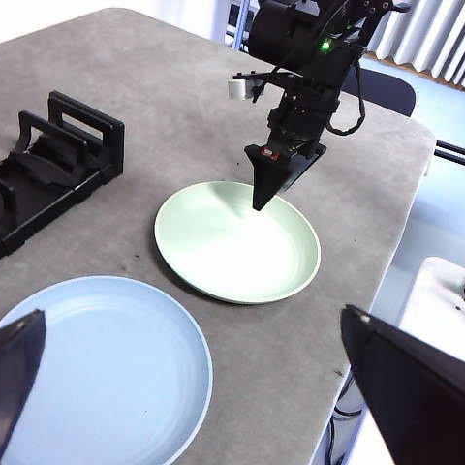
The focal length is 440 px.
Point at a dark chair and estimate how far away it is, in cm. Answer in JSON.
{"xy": [386, 92], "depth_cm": 163.8}
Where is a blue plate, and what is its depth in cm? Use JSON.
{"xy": [110, 368], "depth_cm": 40.5}
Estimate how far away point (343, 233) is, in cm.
58.8
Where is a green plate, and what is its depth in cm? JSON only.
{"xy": [216, 252], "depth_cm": 52.8}
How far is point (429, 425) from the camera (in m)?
0.093
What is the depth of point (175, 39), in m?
0.972
